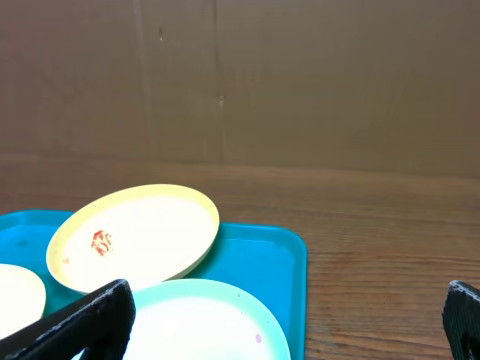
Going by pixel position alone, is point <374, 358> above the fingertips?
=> No.
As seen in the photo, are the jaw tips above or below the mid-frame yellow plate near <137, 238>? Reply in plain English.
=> The jaw tips appear below the mid-frame yellow plate near <137, 238> in the photo.
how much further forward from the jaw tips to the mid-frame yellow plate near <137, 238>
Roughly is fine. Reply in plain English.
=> The mid-frame yellow plate near <137, 238>: 0.26 meters.
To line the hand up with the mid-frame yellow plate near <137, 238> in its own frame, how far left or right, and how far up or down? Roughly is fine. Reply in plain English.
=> The gripper should go 0.19 meters to the left and 0.16 meters down.
